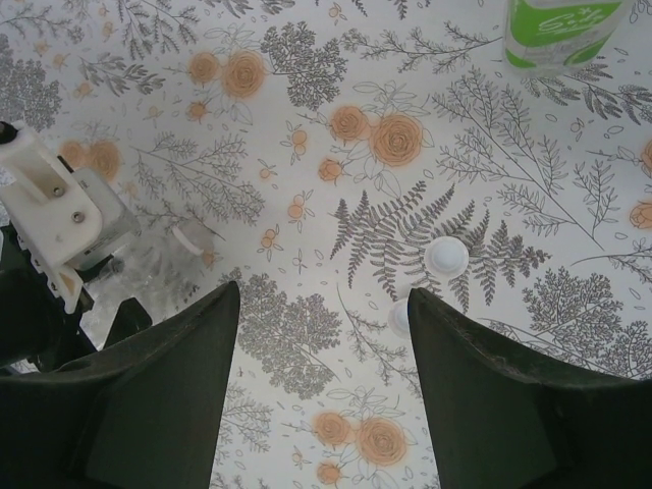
Relative to the white round cap seen at (399, 325), is the green bottle on the left or the right in the image? Answer: right
In this wrist-camera shot, is the white bottle cap seen at (446, 254) to the right or the left of the green bottle? Answer: left
Does the white bottle cap seen at (446, 254) measure over 5.6 centimetres across? Answer: no
i need to know: does the white round cap seen at (399, 325) go farther from the camera or closer to the camera when it's moved to the green bottle? Answer: closer
